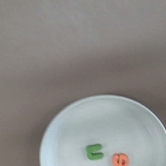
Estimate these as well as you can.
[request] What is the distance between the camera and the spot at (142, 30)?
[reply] Roughly 41.9 cm from the viewpoint.
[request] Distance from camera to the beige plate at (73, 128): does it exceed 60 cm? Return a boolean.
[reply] false
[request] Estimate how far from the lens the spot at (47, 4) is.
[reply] It's about 42.0 cm away.
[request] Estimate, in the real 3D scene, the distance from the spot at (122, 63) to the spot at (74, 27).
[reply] About 8.6 cm.
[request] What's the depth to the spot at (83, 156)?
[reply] It's about 44.4 cm away.
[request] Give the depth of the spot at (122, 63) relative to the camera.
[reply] Somewhere near 42.7 cm.
